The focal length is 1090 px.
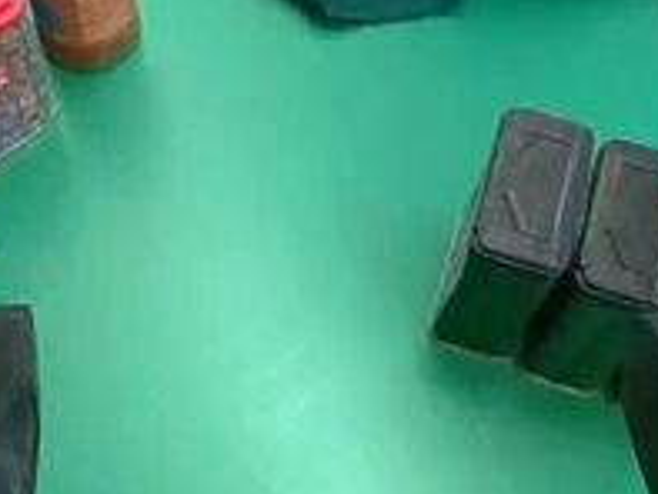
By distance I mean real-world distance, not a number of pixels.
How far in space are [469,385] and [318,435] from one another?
0.195ft

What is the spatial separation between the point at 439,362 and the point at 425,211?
6.3 cm

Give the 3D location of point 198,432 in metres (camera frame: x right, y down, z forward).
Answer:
(-0.048, 0.067, 0.396)

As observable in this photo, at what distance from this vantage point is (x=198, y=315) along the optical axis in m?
0.415

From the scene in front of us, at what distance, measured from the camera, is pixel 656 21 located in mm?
493

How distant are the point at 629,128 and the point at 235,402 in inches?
8.06

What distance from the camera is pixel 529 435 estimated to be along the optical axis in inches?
16.00

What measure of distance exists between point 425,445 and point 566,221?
4.05 inches

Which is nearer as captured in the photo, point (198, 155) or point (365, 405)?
point (365, 405)

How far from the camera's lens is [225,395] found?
40.2cm

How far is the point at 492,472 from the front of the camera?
0.399 meters

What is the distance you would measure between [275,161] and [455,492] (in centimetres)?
14.8

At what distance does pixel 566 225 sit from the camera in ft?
1.145

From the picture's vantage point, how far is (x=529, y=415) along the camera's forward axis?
409mm

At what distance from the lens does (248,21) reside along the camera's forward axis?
0.476 m

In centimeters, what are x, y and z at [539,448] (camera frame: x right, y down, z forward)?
(7.5, 7.2, 40.4)

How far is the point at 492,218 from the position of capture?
0.348 m

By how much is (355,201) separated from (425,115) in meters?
0.052

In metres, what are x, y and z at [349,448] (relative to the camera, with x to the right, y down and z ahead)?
(0.006, 0.072, 0.398)
